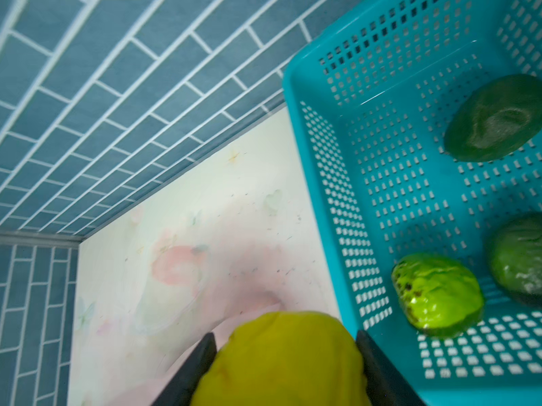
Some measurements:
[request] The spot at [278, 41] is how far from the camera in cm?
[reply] 34.8 centimeters.
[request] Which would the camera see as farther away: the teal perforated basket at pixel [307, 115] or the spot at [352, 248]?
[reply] The teal perforated basket at pixel [307, 115].
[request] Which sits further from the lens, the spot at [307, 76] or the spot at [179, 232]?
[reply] The spot at [179, 232].
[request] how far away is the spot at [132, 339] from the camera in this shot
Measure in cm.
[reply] 52.0 centimeters.
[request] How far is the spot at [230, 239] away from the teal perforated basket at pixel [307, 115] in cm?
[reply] 24.6 centimeters.
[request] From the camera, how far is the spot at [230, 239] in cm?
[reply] 42.6 centimeters.
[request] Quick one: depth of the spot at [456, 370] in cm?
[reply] 16.4 centimeters.
